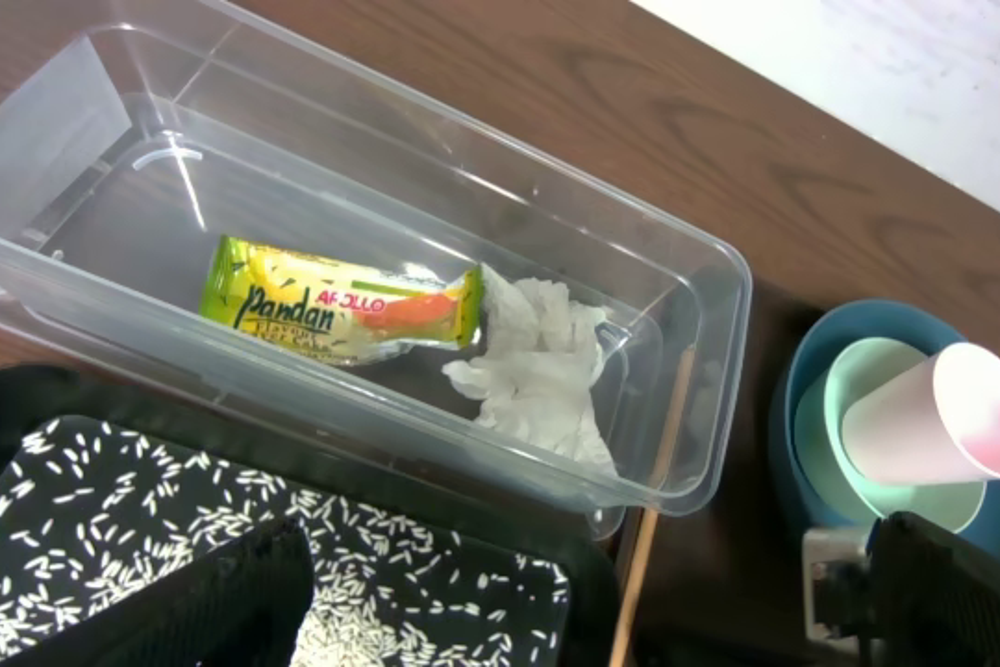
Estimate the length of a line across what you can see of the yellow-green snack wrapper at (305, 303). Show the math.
Real span ≈ 12.8 cm
Endpoints: (204, 291), (478, 325)
Apparent span = √((478 − 204)² + (325 − 291)²) = 276 px
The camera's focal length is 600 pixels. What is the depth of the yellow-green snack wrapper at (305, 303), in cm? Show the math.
Distance from the camera = focal length × real span ÷ apparent span = 600 × 12.8 ÷ 276 = 27.8 cm
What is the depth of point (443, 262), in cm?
34.3
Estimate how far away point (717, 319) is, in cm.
28.7
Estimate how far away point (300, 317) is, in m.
0.296
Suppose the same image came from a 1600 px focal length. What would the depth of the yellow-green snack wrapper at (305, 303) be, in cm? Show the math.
Distance from the camera = focal length × real span ÷ apparent span = 1600 × 12.8 ÷ 276 = 74.2 cm
